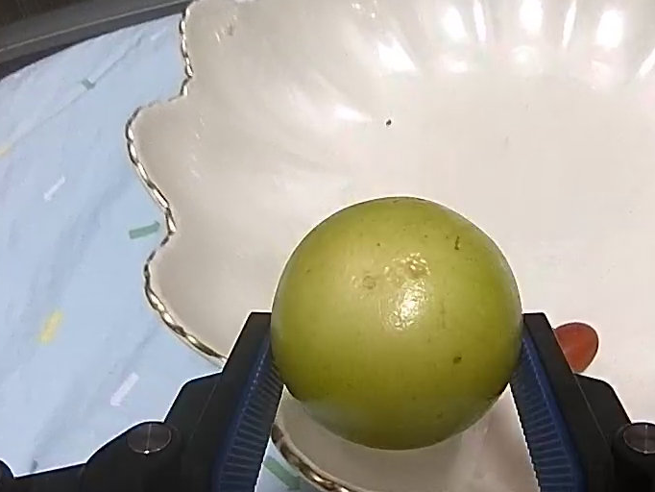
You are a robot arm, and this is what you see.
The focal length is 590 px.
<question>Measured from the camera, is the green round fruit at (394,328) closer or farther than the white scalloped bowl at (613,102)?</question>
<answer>closer</answer>
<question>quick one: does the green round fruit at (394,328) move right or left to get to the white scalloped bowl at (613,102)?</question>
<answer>right</answer>
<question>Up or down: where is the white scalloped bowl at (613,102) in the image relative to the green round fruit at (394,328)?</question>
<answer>up</answer>
